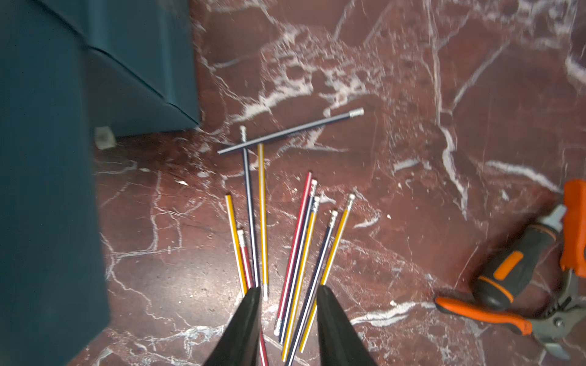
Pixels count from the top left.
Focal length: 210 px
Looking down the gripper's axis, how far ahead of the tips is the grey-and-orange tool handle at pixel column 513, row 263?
about 11.1 cm
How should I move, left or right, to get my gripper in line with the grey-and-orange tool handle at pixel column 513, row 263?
right
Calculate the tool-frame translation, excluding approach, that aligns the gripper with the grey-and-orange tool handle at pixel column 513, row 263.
right: 25.8 cm, down: 9.7 cm
